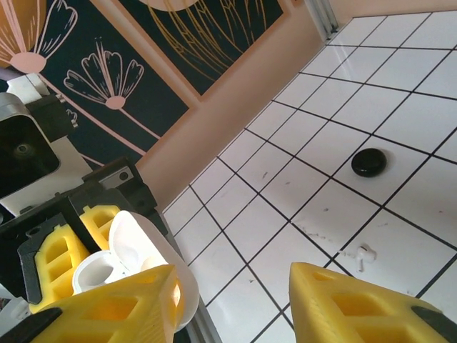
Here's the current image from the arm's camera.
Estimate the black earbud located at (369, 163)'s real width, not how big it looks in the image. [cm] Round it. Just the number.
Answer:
5
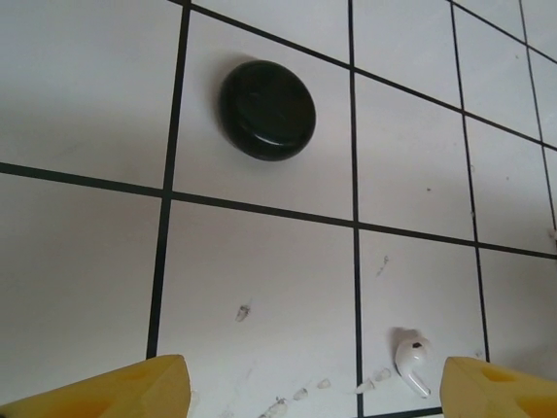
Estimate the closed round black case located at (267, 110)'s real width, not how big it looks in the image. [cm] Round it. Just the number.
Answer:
5
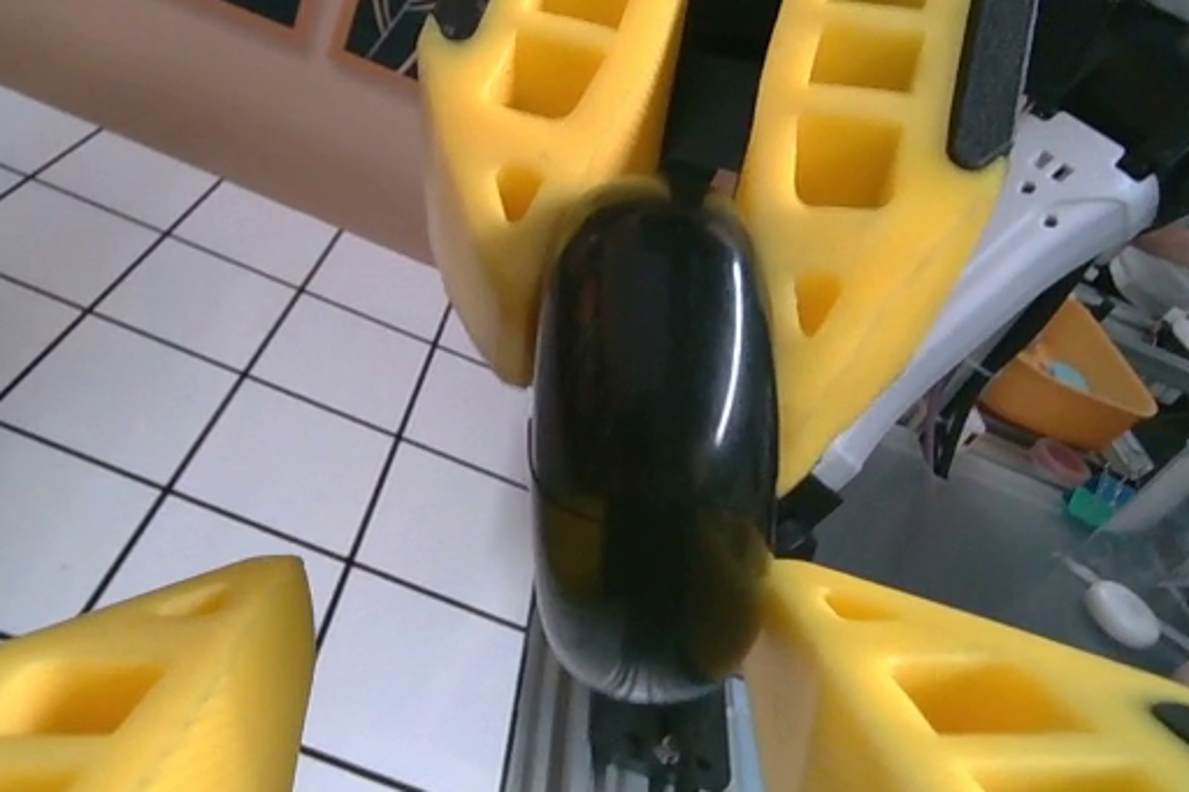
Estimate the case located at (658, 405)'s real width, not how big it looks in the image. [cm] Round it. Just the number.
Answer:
2
